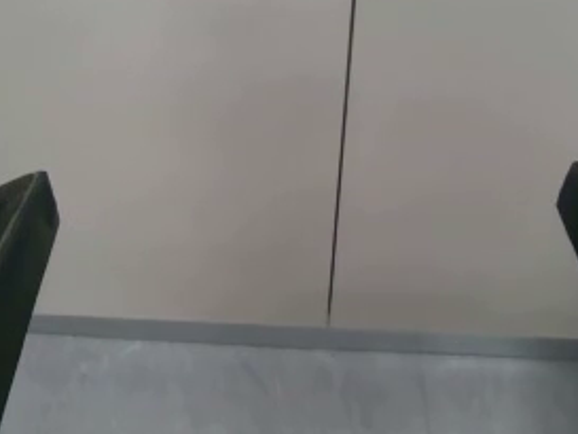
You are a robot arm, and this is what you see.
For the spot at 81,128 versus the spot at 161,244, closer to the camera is the spot at 81,128.
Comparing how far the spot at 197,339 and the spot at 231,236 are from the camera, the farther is the spot at 197,339.
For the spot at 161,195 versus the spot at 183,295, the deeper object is the spot at 183,295.
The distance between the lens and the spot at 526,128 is 57.7 cm.
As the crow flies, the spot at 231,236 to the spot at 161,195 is 8.2 cm.
